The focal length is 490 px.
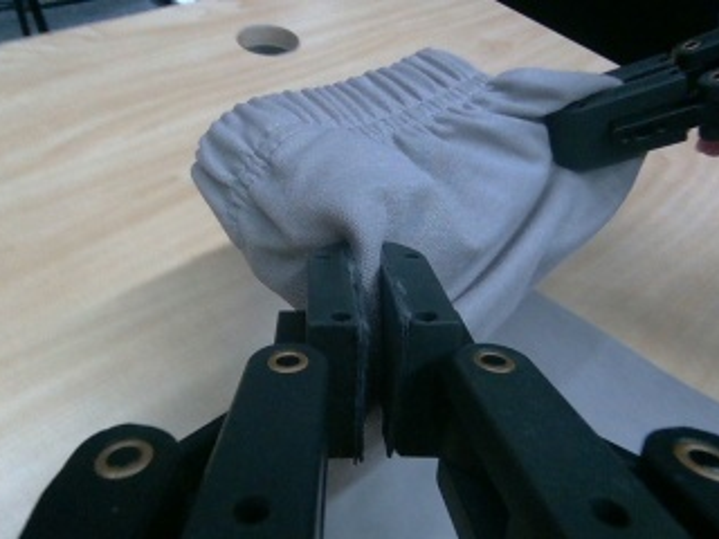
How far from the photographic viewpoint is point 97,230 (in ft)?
0.789

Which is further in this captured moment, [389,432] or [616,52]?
[616,52]

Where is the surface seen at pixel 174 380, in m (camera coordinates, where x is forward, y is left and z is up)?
(0.199, 0.078, -0.047)

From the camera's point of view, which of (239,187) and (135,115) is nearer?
(239,187)

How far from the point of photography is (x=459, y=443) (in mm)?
73

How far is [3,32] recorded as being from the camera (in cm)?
137.5

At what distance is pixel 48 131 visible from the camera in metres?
0.280

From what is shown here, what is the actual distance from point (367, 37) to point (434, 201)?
33.8 centimetres

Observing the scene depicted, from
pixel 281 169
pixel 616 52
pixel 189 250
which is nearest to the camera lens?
pixel 281 169

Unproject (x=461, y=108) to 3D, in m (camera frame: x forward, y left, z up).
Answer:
(0.169, -0.034, 0.054)

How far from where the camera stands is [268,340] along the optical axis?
0.219 metres

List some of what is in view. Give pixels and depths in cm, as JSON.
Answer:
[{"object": "garment", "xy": [403, 169], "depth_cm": 12.2}]

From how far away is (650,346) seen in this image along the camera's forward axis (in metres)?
0.254

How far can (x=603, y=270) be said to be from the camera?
0.929 ft

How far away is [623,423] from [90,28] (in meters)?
0.432

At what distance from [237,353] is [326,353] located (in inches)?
5.71

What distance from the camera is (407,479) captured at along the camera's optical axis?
0.191 meters

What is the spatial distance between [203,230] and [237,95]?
128mm
